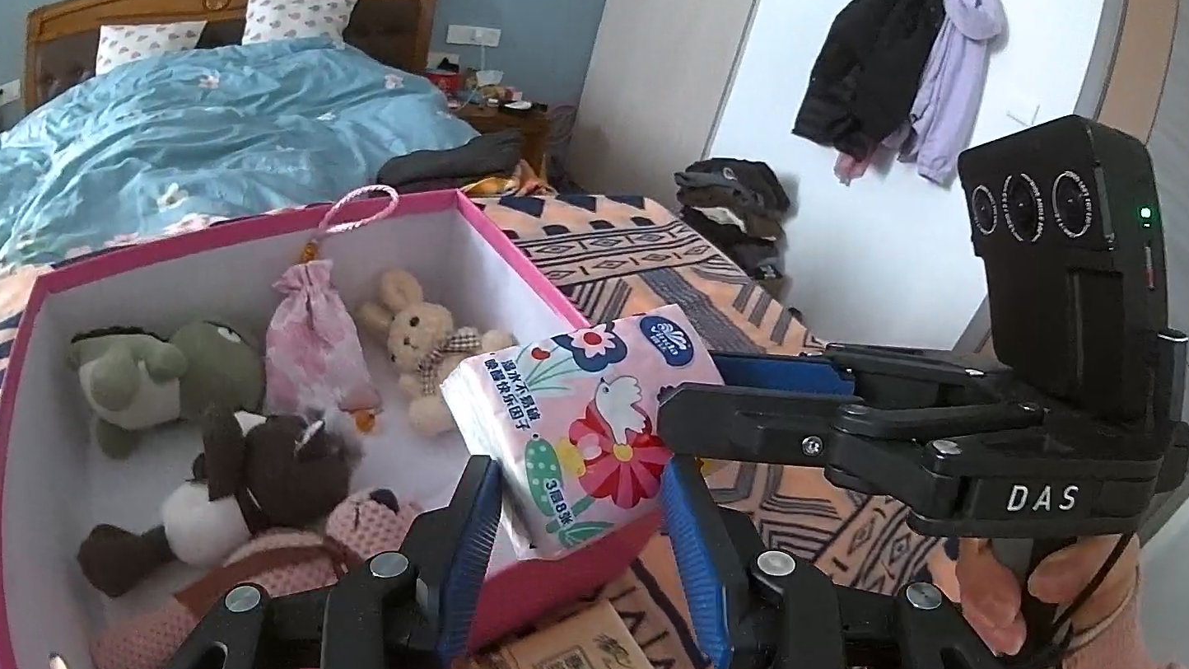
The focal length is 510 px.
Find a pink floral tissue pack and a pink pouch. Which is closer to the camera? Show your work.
Pink floral tissue pack: at (583, 418), depth ≈ 12.1 cm
Pink pouch: at (311, 336), depth ≈ 27.1 cm
Depths: 12.1 < 27.1
Closer to the camera: pink floral tissue pack
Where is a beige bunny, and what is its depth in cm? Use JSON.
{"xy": [418, 344], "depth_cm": 30.0}
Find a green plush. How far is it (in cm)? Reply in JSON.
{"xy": [155, 377], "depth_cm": 19.3}
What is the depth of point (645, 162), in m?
2.114
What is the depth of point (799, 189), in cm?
156.1
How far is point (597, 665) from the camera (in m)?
0.195
